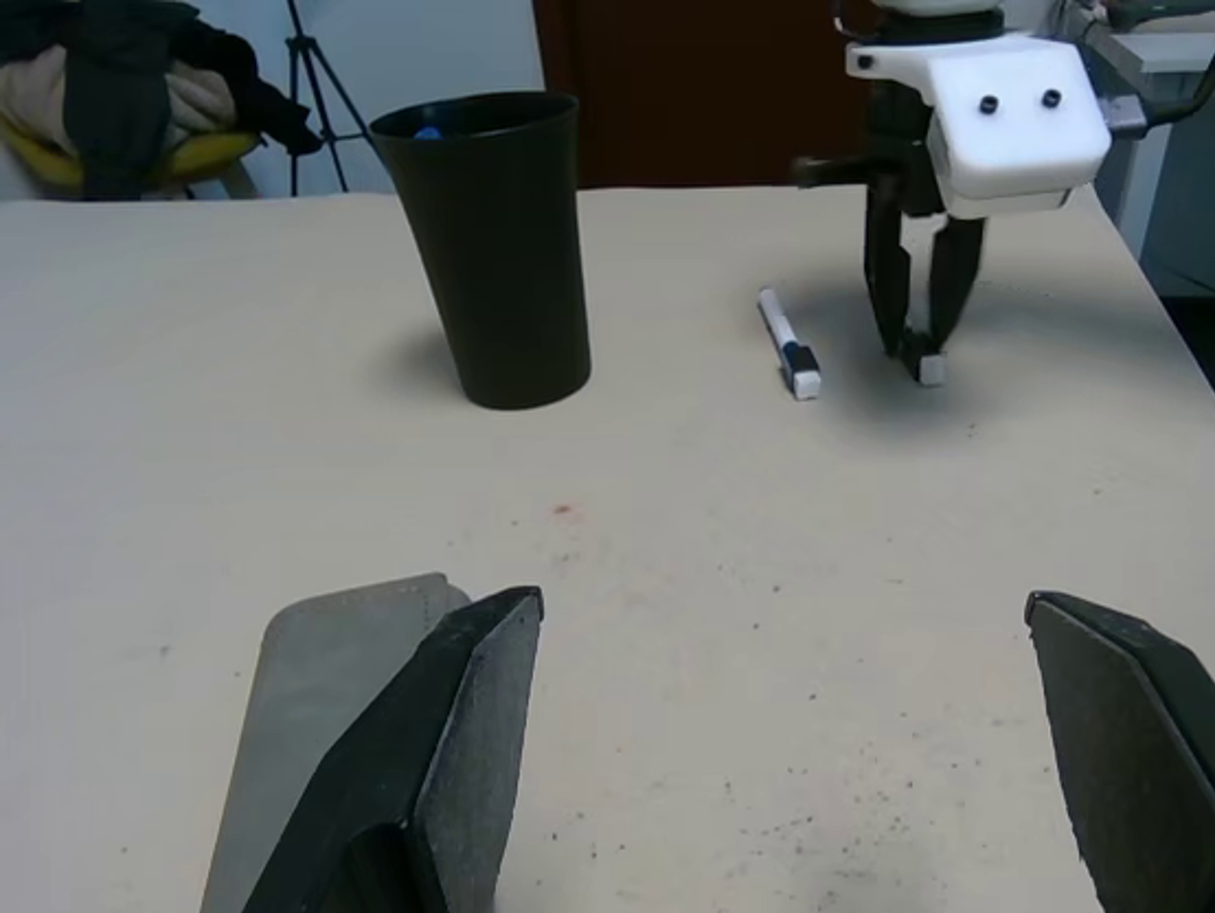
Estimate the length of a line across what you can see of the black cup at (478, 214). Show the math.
True size ≈ 13.3 cm
Edges: (472, 97), (489, 406)
Apparent size = √((489 − 472)² + (406 − 97)²) = 309 px
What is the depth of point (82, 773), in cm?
22.9
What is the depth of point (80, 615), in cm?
28.3
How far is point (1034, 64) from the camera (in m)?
0.261
